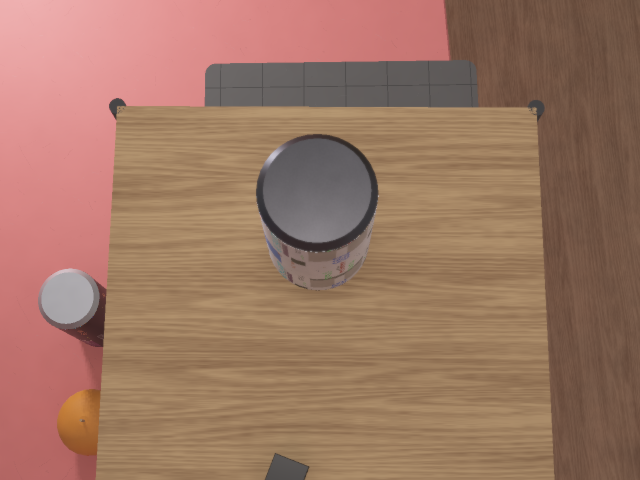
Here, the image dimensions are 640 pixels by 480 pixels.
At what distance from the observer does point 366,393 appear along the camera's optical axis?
61.3cm

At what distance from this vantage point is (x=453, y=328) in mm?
622

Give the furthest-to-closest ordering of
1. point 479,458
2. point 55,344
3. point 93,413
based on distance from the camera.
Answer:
point 55,344
point 93,413
point 479,458

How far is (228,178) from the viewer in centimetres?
64.6

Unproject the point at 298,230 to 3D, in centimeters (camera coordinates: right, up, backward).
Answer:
(-1.1, 0.5, -51.2)

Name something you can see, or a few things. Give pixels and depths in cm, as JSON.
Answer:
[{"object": "can", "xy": [317, 209], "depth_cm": 51.4}]

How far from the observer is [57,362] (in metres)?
0.952

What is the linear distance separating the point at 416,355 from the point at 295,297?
86mm

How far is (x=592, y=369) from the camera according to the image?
176.9cm

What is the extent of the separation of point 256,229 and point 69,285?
26.6 cm

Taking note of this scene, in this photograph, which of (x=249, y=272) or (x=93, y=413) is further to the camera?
(x=93, y=413)

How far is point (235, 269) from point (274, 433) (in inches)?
4.27

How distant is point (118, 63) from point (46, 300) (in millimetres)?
309

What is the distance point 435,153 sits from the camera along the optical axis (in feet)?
2.130

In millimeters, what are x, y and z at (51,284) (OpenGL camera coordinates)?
(-231, -38, -833)

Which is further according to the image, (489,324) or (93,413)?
(93,413)

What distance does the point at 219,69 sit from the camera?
1.022 meters

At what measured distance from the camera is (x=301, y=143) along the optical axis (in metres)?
0.523
